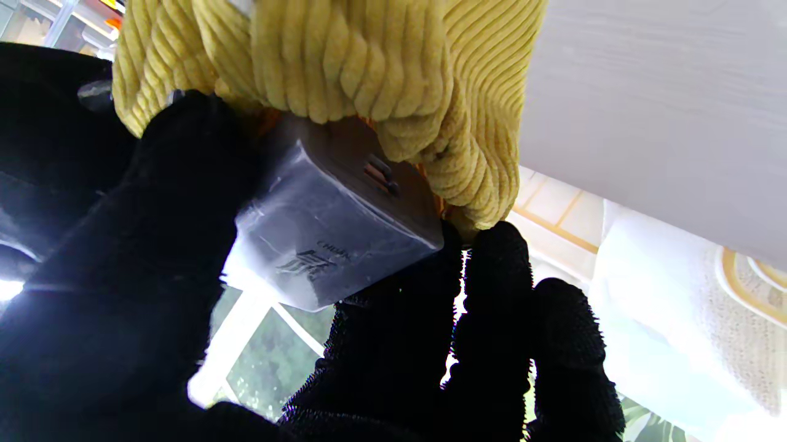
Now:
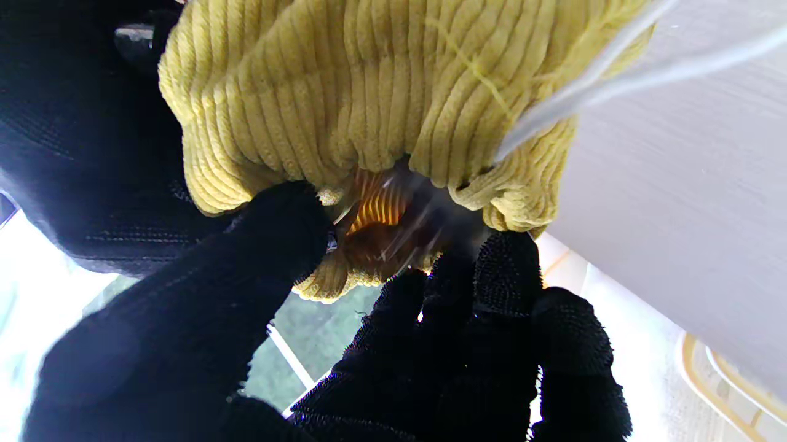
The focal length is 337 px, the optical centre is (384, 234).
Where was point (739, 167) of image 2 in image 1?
[728, 53]
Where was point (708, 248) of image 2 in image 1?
[721, 151]
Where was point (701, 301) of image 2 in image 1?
[729, 210]
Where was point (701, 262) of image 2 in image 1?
[717, 168]
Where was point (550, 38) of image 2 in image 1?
out of view
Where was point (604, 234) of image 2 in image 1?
[611, 165]
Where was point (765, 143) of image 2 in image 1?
[748, 19]
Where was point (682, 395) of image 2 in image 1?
[731, 313]
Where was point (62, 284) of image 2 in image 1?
hidden
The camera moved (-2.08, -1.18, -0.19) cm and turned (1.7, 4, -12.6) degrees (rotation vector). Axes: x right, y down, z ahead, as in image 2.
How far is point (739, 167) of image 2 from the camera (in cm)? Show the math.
Same point in image 1: (728, 53)
Lens distortion: too large to triangulate
Depth ≈ 20.3 cm
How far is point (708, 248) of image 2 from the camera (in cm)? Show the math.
Same point in image 1: (721, 151)
Lens distortion: small
With the camera's turn undone = (721, 151) rotated by (-1.7, -4, 12.6) degrees = (684, 234)
Disparity in x = 684 - 708 = -24 px
Pixels from centre = 684 - 384 = 300 px
Depth = (focal length × move right - pixels from centre × move ahead) / disparity = (337 × (-2.08) - 300 × (-0.19)) / (-24) = (-700.96 - (-57)) / (-24) = -643.96 / (-24) = 26.8 cm
